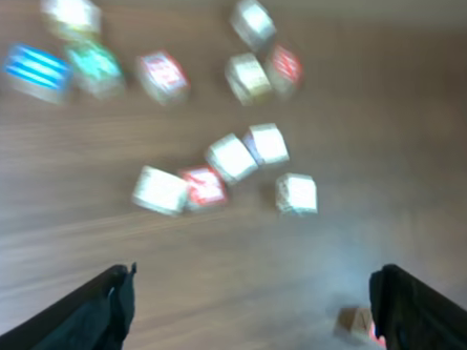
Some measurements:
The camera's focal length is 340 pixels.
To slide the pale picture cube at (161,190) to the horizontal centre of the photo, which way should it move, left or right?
Right.
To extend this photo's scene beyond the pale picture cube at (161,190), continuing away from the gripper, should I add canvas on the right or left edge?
Left.
